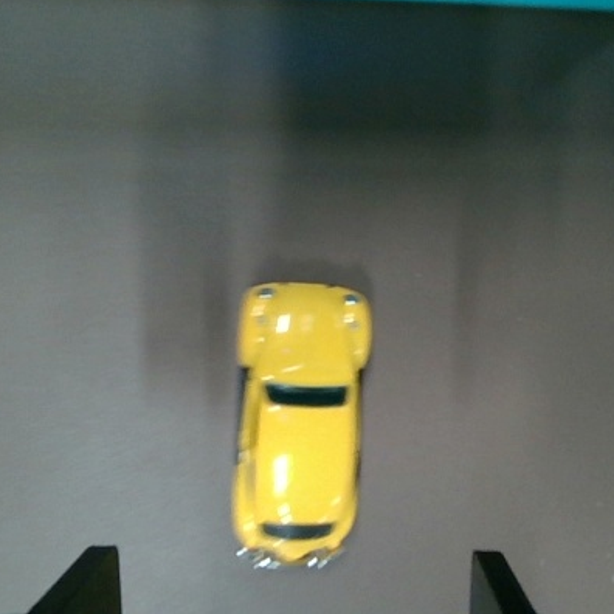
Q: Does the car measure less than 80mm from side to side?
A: Yes.
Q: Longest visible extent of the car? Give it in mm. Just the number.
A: 101
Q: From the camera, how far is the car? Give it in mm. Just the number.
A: 200
